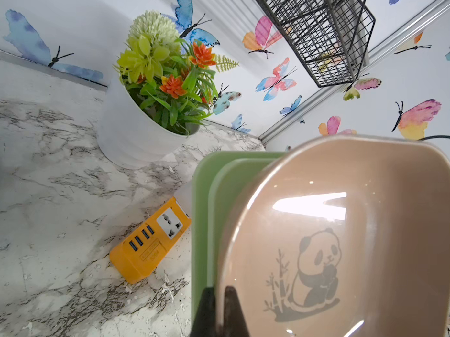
[request] Check whether the orange power strip measures more than 3 cm from side to side.
(1) Yes
(2) No
[reply] (1)
[request] How long is the orange power strip from one end to the other?
(1) 12 cm
(2) 25 cm
[reply] (1)
[request] how far between the orange power strip at (150, 245) and the potted plant at (159, 85)
(1) 4 cm
(2) 18 cm
(3) 6 cm
(4) 11 cm
[reply] (2)
[request] What's the depth to the potted plant?
(1) 37 cm
(2) 25 cm
[reply] (2)
[request] The orange power strip — depth?
(1) 15 cm
(2) 27 cm
[reply] (2)
